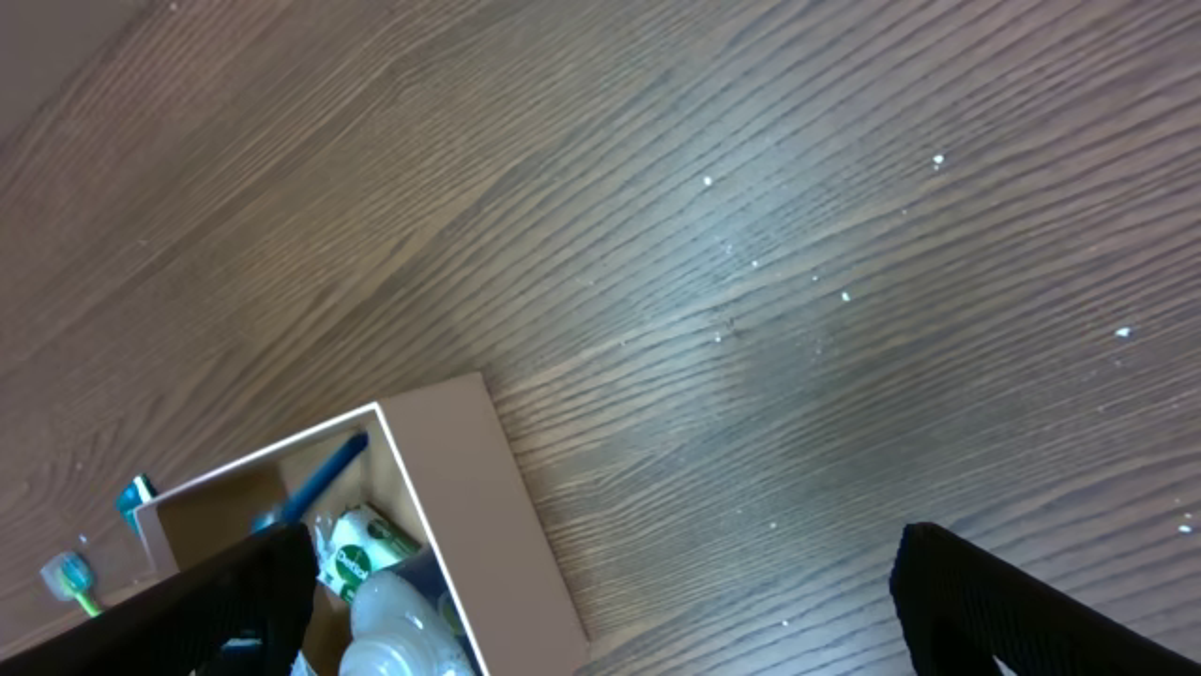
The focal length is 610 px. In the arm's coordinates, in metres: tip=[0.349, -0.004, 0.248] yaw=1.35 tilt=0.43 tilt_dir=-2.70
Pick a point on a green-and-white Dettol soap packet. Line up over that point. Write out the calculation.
Green-and-white Dettol soap packet: pixel (368, 545)
Where the gripper would land: (723, 359)
Error right in the picture ≈ -0.219 m
Error up in the picture ≈ -0.127 m
Picture right, in the arm's axes = (cos(yaw), sin(yaw)) = (cos(1.35), sin(1.35)) = (0.219, 0.976)
Picture up, in the arm's axes = (-sin(yaw), cos(yaw)) = (-0.976, 0.219)
Move = error right × picture right + error up × picture up = -0.219 × (0.219, 0.976) + (-0.127) × (-0.976, 0.219) = (0.076, -0.242) m
Goal = tip + move = (0.349, -0.004) + (0.076, -0.242) = (0.425, -0.246) m
Distance to move = √(0.076² + (-0.242)²) = 0.254 m
Lined up to begin with (within 0.02 m)? 0.254 ≥ 0.02, so no
